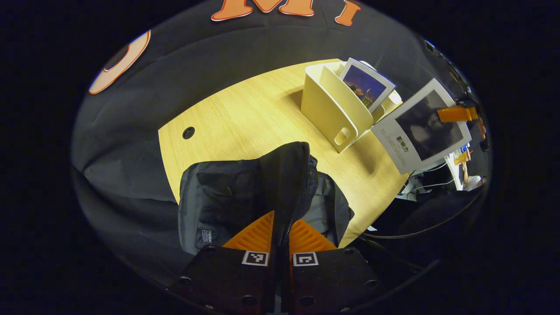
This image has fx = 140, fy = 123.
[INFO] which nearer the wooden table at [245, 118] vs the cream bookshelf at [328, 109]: The cream bookshelf.
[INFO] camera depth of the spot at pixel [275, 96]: 49.4 cm.
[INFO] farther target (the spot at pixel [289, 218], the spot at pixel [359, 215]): The spot at pixel [359, 215].
